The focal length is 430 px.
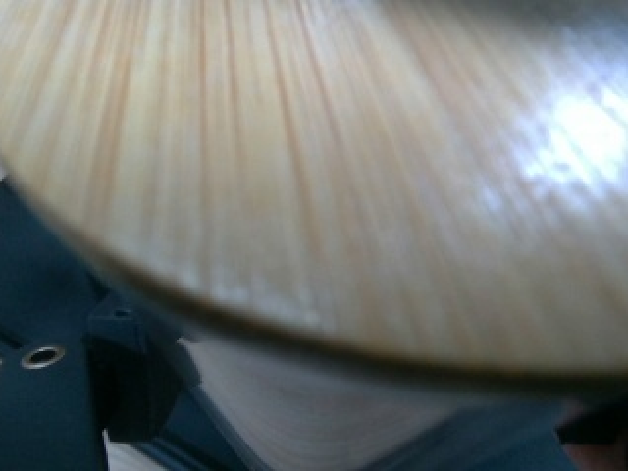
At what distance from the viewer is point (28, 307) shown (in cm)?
17.5

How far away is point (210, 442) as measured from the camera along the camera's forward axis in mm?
147

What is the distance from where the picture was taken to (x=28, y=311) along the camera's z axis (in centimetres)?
17.4

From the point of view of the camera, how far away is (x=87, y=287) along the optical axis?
0.180 meters

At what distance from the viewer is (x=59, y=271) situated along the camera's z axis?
18.4 centimetres
